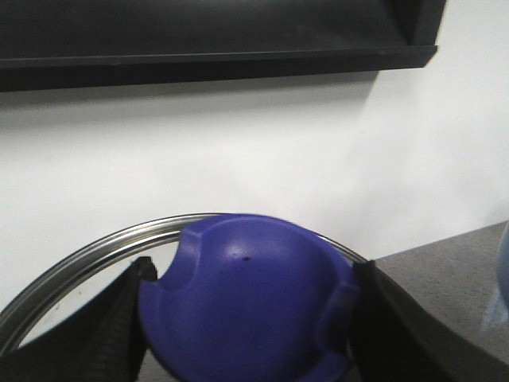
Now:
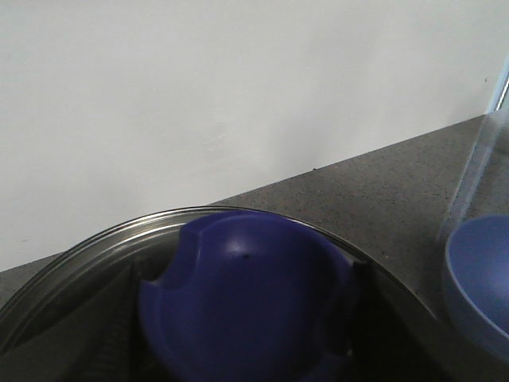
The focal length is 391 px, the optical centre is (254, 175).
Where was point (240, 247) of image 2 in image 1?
moved
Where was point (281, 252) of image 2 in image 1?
moved
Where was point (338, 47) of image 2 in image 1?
[386, 167]
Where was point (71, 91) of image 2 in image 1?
[196, 202]
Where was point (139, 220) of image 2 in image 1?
moved
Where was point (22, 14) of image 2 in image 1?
[177, 155]
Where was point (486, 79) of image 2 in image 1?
out of view
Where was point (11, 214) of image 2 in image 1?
hidden
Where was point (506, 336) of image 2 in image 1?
out of view
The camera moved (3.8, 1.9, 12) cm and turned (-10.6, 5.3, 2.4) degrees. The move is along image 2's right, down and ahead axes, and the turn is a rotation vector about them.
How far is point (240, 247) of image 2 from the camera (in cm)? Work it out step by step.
Same point in image 1: it moved, so can't triangulate
Depth by eye ≈ 11.8 cm
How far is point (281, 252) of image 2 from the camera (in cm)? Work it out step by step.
Same point in image 1: it moved, so can't triangulate
Depth by eye ≈ 11.8 cm
